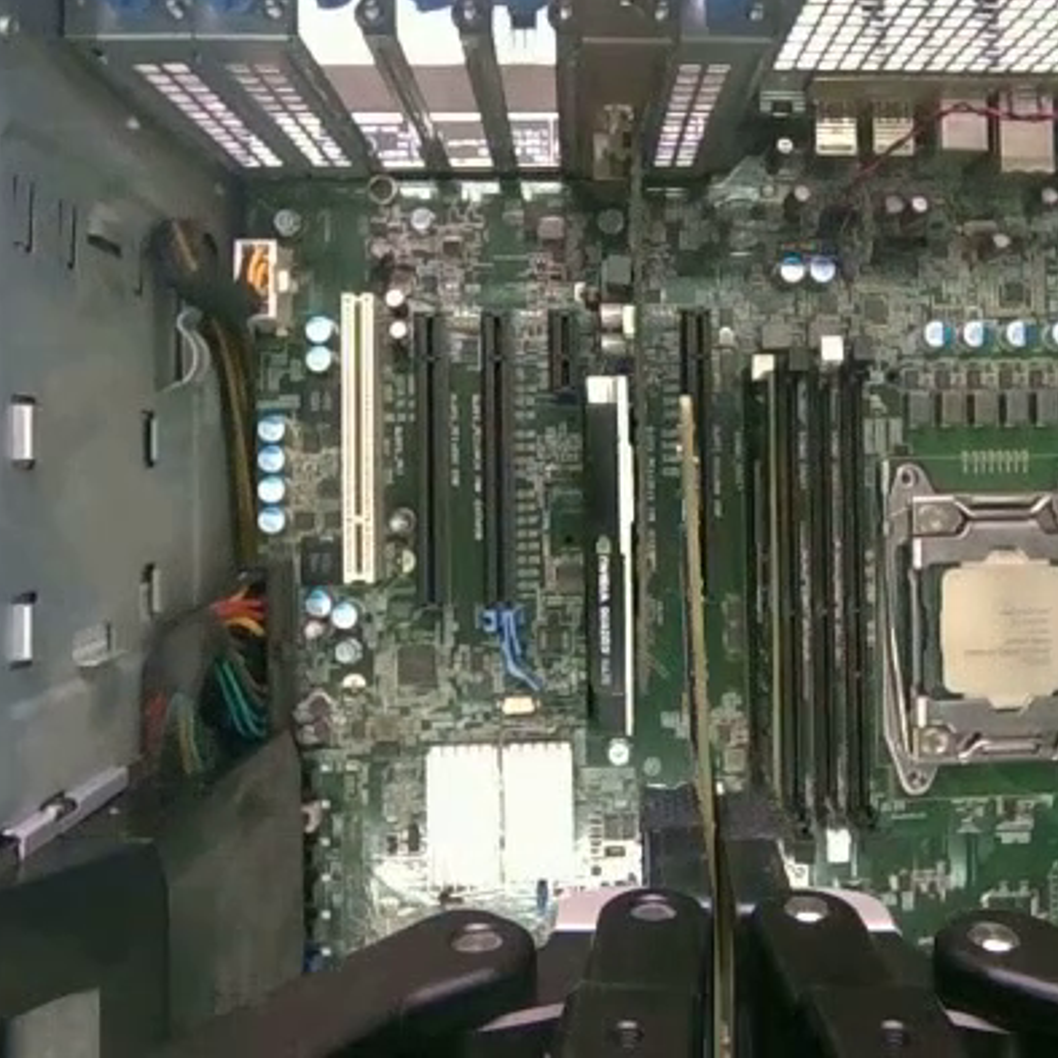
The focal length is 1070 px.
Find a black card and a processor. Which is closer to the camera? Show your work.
Black card: pixel (605, 549), depth ≈ 26.1 cm
Processor: pixel (1011, 629), depth ≈ 32.9 cm
Comparison: 26.1 < 32.9
Answer: black card
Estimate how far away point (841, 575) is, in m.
0.331
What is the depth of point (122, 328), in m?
0.251
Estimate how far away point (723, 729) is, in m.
0.330
